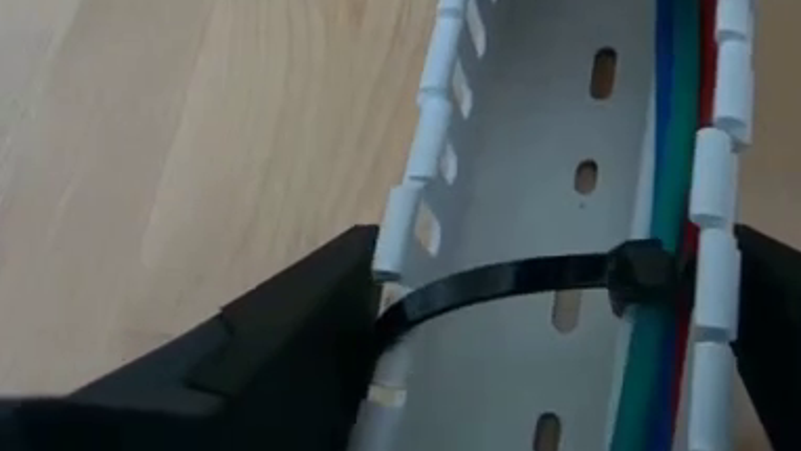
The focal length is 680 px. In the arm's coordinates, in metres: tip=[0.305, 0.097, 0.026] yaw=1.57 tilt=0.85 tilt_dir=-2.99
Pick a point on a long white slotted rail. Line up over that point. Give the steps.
Long white slotted rail: at (533, 152)
Where the gripper would land: (558, 255)
Offset right in the image ≈ -0.006 m
Offset up in the image ≈ 0.028 m
Image right, in the arm's axes = (cos(yaw), sin(yaw)) = (cos(1.57), sin(1.57)) = (0.001, 1.000)
Image up, in the arm's axes = (-sin(yaw), cos(yaw)) = (-1.000, 0.001)
Move = offset right · image right + offset up · image up = -0.006 · (0.001, 1.000) + 0.028 · (-1.000, 0.001) = (-0.028, -0.006) m
Target = tip + move = (0.305, 0.097) + (-0.028, -0.006) = (0.277, 0.091) m
Length of the move = √((-0.028)² + (-0.006)²) = 0.029 m
Lined up before moving (within 0.02 m)? 0.029 ≥ 0.02, so no
